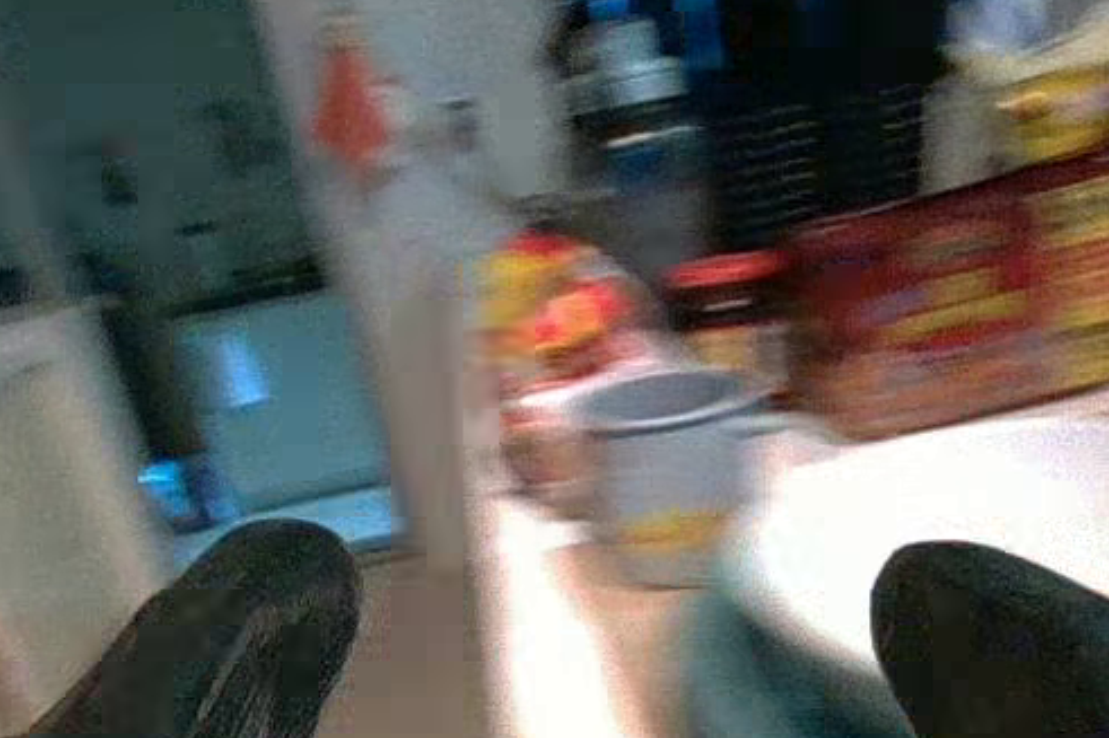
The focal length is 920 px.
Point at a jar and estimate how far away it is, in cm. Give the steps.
Pixel: (728, 305)
Endpoints: (674, 328), (789, 328)
Size in the image = 789 - 674 = 115 px
Physical size ≈ 6.8 cm
Distance from the camera = focal length * physical size / size in the image = 920 * 6.8 / 115 = 54.4 cm
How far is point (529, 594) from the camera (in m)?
0.427
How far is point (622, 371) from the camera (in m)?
0.502
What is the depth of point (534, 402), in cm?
48.5
